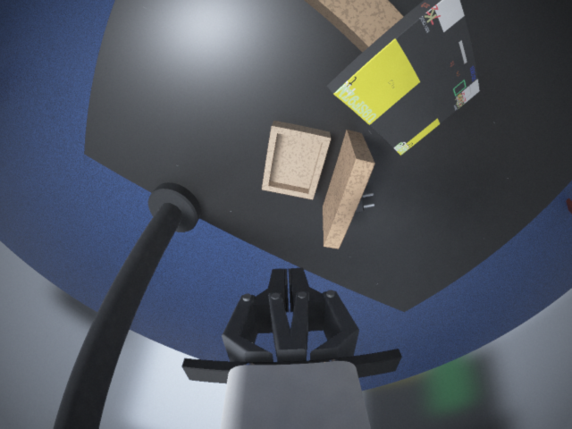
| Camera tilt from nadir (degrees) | 40° |
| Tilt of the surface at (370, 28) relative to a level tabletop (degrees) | 0° |
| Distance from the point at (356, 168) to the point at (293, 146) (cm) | 10 centimeters |
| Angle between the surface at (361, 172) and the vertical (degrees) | 90° |
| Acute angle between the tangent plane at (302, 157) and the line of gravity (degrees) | 90° |
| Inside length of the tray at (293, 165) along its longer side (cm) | 7 centimeters |
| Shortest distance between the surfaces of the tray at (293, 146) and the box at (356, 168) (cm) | 2 centimeters |
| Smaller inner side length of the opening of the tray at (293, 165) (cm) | 5 centimeters |
